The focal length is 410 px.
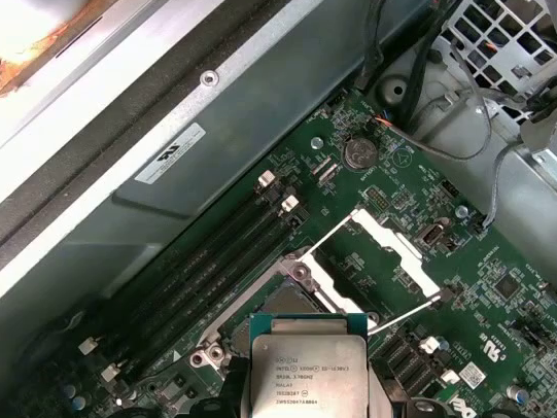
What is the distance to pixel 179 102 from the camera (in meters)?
0.111

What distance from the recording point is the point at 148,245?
0.793 feet

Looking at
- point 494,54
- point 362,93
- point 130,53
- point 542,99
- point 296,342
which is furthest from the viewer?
point 130,53

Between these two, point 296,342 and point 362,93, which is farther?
point 362,93

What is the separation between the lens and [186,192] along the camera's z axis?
0.206 meters

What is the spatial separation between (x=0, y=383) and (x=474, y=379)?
0.272 meters

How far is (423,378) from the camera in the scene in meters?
0.239

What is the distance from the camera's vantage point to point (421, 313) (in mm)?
249

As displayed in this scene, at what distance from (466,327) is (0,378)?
26.5 centimetres

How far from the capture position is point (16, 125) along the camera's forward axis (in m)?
0.290

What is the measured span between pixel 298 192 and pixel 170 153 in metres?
0.120

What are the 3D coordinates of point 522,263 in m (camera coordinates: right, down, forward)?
(0.153, 0.034, 0.250)

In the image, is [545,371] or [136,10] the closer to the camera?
[545,371]

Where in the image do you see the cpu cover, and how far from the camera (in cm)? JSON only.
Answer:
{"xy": [373, 252], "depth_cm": 25.3}

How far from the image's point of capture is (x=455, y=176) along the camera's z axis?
0.270m

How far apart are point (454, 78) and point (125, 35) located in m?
0.236

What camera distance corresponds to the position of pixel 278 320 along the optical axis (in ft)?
0.493

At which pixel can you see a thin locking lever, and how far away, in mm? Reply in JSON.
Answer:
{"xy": [406, 315], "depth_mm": 246}

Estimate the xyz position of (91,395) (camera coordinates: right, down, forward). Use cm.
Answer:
(-11.5, 11.4, 25.0)
